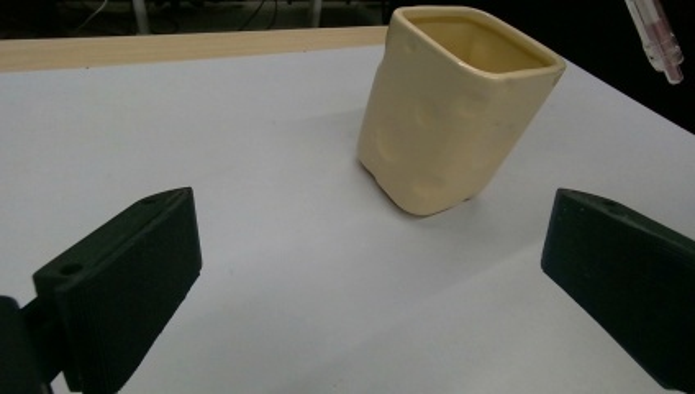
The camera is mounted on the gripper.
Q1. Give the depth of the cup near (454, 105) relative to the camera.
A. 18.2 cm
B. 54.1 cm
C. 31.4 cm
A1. A

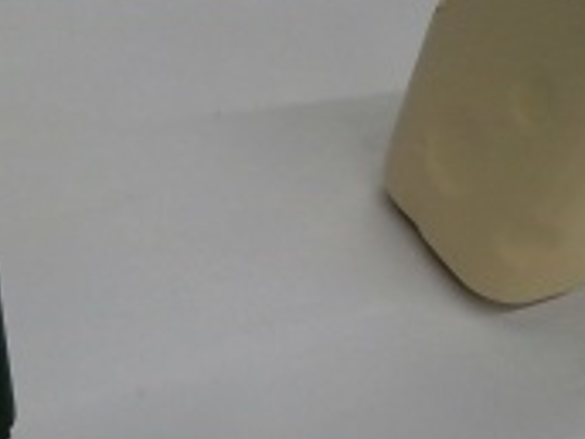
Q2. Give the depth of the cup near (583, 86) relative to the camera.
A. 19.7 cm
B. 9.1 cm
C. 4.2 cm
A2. A

